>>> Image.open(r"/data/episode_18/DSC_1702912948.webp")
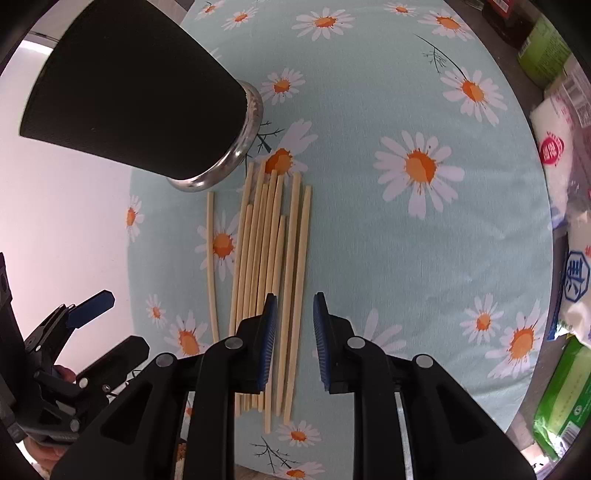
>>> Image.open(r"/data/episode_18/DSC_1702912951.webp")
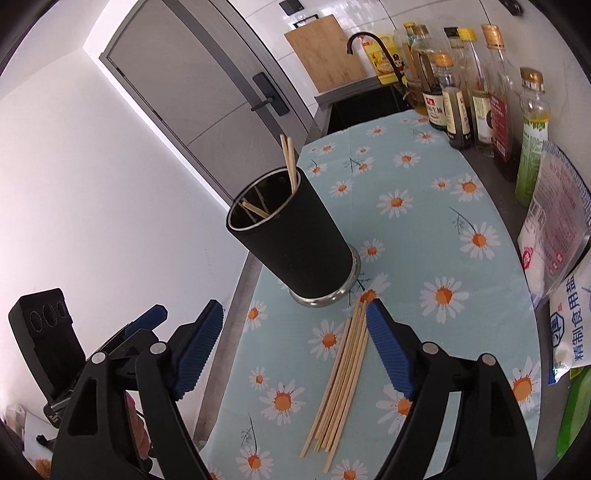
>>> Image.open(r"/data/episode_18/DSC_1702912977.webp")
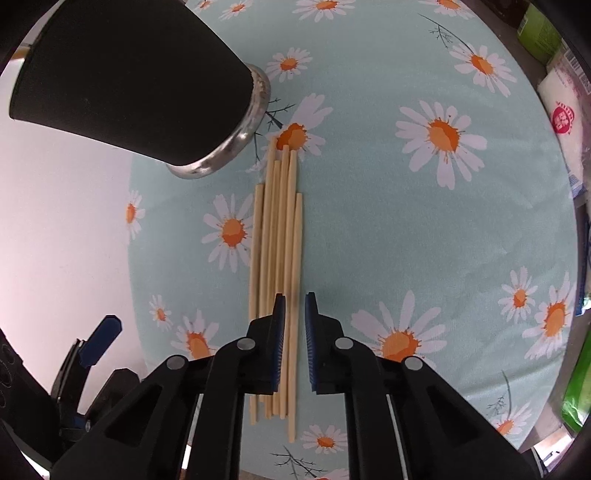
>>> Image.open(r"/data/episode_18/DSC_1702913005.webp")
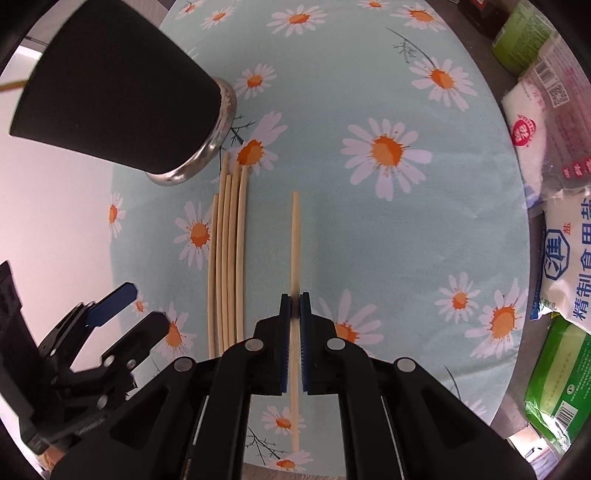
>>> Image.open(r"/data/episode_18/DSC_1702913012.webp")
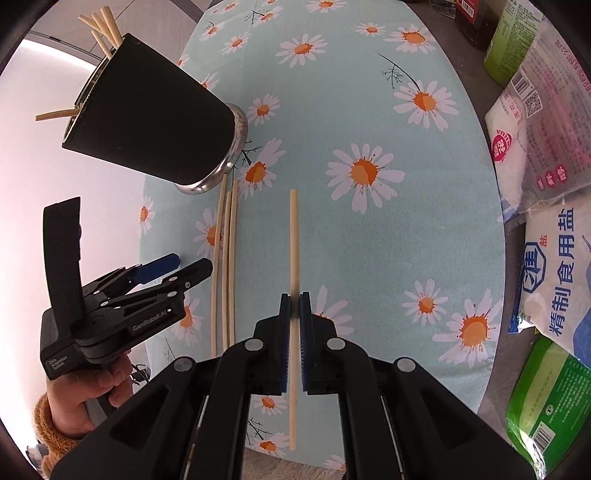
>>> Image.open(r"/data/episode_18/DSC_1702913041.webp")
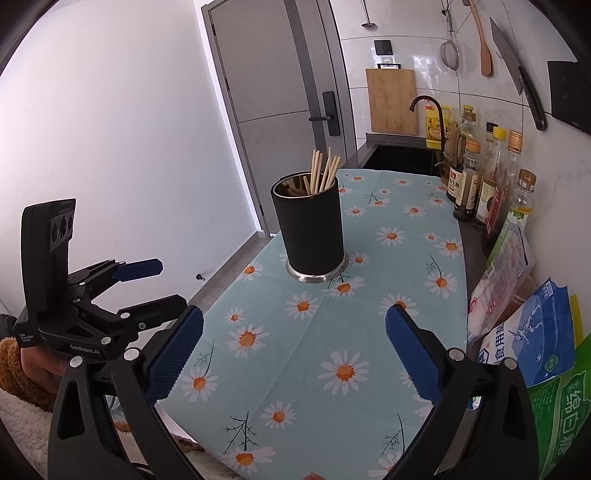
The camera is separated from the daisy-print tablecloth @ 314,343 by 11.9in.
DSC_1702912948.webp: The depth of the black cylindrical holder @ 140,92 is 3.8in.
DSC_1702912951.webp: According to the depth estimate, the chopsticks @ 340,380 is 9.0in from the camera.
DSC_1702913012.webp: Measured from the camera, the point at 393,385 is 2.4in away.
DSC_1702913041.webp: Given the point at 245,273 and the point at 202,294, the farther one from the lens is the point at 202,294.
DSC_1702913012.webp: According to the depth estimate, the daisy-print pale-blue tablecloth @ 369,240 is 6.6in from the camera.
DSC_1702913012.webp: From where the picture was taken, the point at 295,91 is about 7.8in away.
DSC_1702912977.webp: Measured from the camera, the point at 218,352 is 2.9in away.
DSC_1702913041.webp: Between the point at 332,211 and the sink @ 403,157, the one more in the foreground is the point at 332,211.
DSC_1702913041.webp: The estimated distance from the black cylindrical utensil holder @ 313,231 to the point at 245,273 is 7.3in.
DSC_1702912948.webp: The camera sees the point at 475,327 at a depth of 5.2in.
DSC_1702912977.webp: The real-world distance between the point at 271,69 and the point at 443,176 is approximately 6.0in.
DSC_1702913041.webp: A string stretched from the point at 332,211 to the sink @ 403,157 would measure 36.8in.
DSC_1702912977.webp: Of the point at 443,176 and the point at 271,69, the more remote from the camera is the point at 271,69.
